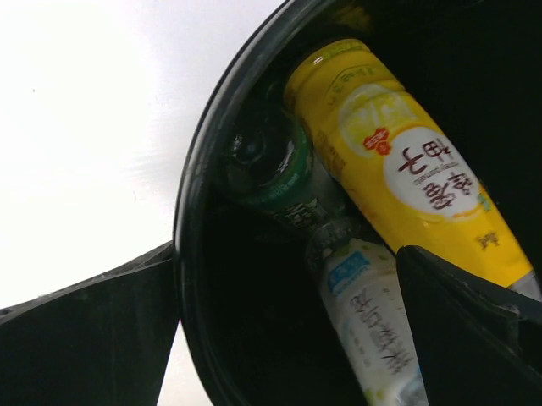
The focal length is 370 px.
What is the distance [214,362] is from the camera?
4.98 inches

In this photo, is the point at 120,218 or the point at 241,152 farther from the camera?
the point at 120,218

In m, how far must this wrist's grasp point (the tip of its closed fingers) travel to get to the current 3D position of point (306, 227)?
0.14

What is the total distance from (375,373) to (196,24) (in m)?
0.33

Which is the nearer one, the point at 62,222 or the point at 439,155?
the point at 439,155

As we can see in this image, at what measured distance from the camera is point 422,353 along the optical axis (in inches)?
4.56

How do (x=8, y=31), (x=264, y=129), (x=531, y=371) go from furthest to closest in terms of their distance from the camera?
(x=8, y=31) > (x=264, y=129) > (x=531, y=371)

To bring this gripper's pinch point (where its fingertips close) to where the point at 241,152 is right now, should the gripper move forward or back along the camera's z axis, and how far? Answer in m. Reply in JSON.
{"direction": "forward", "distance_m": 0.071}

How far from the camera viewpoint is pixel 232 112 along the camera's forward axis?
108 millimetres

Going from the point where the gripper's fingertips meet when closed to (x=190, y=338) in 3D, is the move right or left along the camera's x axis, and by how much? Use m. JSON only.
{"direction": "left", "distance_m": 0.035}

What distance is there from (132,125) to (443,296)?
32.4 centimetres

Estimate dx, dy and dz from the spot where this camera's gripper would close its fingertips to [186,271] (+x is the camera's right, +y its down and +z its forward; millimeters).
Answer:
(-35, 4, -32)

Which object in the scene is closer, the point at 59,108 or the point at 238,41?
the point at 59,108

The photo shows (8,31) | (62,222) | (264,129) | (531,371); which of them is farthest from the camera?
(62,222)

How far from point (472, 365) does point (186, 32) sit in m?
0.35

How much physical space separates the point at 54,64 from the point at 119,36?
0.06m

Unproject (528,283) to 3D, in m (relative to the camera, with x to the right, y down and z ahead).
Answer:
(0.125, 0.039, 0.168)

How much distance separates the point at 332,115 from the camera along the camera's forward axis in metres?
0.21

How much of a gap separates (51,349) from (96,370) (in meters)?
0.02

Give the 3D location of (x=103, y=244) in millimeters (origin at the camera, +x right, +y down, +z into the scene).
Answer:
(-162, 41, 368)

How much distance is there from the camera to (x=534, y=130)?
208 mm

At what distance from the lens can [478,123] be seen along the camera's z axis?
23.5 centimetres

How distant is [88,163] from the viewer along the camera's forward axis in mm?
348

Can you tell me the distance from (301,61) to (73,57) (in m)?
0.22

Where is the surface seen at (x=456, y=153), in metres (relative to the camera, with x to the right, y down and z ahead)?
(0.102, -0.027, 0.192)

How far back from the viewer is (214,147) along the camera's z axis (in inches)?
4.31

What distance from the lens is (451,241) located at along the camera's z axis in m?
0.17
